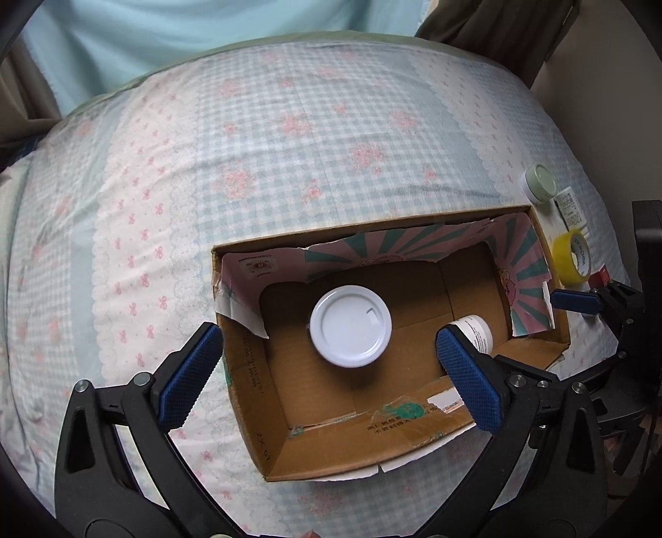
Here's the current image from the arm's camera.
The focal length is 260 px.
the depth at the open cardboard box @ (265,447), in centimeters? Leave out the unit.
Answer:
13.7
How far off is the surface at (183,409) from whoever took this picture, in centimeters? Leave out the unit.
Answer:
6.7
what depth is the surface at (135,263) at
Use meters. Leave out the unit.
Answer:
0.242
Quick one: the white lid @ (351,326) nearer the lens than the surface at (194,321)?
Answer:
yep
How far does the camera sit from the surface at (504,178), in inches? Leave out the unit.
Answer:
13.5
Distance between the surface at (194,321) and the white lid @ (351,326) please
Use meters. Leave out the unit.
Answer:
0.164
